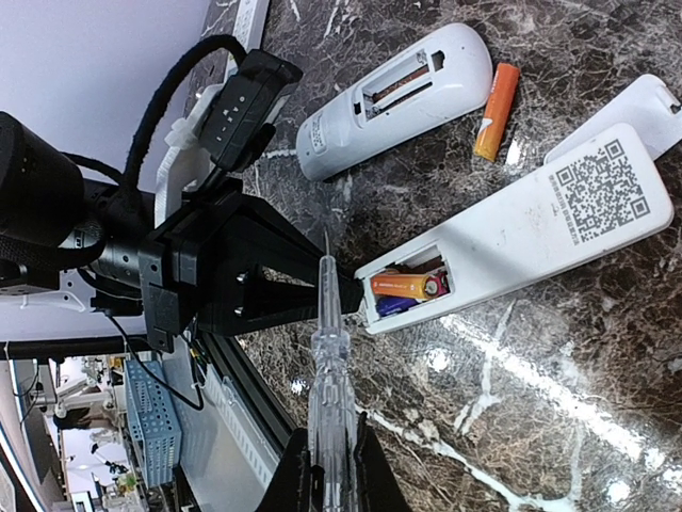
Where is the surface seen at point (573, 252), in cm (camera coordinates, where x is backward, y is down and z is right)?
(-10.1, -0.1, 7.9)

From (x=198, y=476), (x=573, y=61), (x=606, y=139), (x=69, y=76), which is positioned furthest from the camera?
(x=198, y=476)

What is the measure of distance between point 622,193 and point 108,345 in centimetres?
85.4

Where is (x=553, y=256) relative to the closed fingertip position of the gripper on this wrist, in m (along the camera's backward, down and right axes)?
(-0.013, -0.052, 0.074)

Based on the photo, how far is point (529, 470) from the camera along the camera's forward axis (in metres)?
0.127

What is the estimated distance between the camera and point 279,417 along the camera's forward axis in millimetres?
302

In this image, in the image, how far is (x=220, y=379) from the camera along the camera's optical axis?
1.364 ft

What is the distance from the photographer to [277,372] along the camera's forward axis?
11.88 inches

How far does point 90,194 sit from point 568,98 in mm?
243

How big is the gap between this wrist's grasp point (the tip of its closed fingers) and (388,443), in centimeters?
12.4

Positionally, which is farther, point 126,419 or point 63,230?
point 126,419

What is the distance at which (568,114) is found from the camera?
11.6 centimetres

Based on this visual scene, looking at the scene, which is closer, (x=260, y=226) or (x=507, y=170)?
(x=507, y=170)

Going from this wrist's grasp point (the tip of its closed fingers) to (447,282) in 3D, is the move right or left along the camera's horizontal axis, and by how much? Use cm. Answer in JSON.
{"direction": "right", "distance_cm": 4.8}

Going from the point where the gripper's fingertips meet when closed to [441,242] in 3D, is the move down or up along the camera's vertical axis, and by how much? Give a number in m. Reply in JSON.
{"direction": "up", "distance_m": 0.058}

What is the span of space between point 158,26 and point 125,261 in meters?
0.565

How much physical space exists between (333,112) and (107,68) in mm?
545

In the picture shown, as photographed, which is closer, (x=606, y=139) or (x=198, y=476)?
(x=606, y=139)

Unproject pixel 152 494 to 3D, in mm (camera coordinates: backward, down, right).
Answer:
(-2352, 1981, -1483)

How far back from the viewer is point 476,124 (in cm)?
15.1

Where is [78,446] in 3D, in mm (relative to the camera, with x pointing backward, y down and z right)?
(-2522, 1767, -2354)

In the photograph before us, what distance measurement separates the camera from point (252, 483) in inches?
14.03

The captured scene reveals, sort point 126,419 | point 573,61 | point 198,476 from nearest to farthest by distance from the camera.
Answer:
point 573,61 → point 198,476 → point 126,419

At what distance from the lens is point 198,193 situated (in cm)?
18.1

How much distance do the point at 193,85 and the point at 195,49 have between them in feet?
1.644

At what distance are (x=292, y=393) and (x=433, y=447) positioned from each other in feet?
0.462

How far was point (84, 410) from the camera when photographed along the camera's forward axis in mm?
2450
